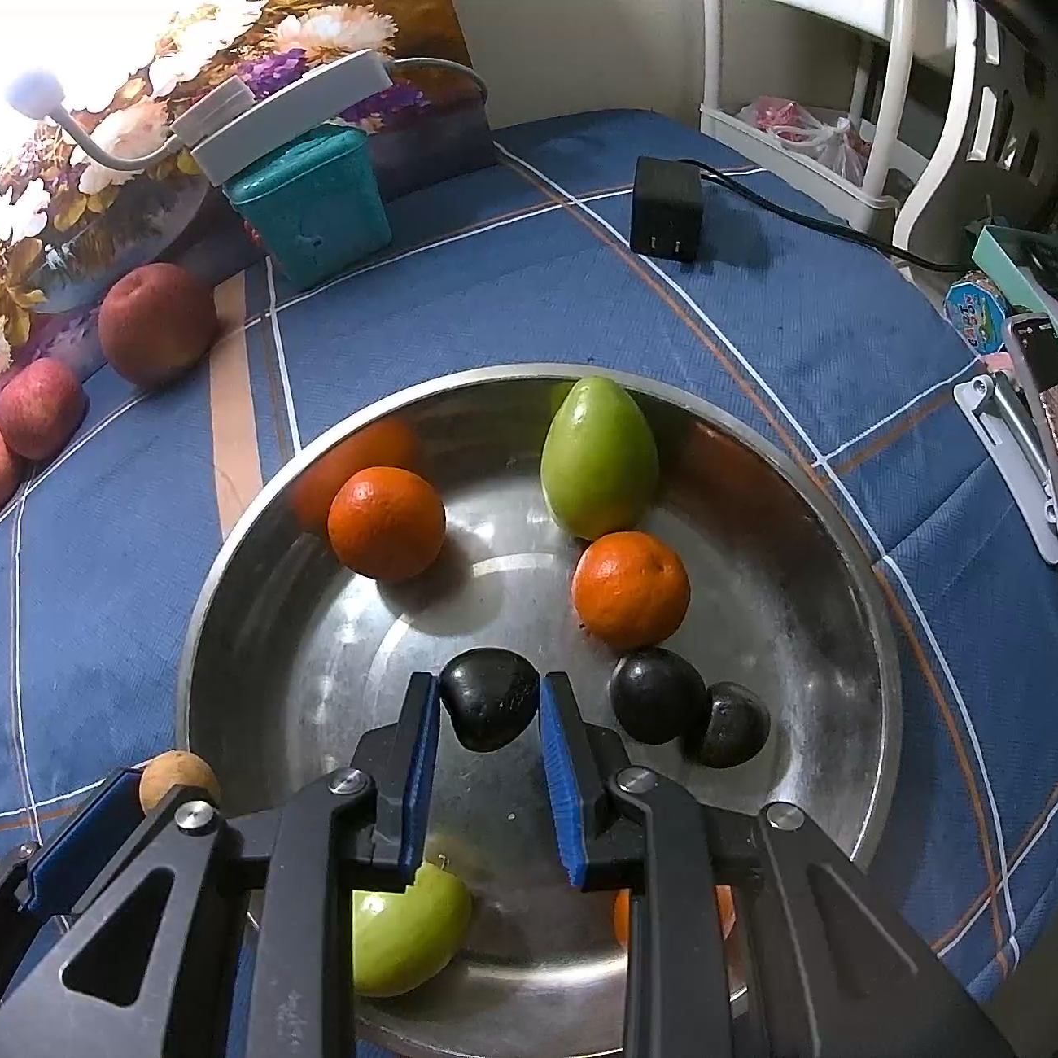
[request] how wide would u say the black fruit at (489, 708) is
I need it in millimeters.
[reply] 24 millimeters
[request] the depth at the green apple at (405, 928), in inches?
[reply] 4.2 inches
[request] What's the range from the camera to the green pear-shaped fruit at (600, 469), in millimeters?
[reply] 143 millimeters
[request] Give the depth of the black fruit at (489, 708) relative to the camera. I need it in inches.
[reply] 4.5 inches
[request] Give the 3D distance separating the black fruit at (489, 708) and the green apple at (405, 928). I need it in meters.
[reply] 0.068 meters
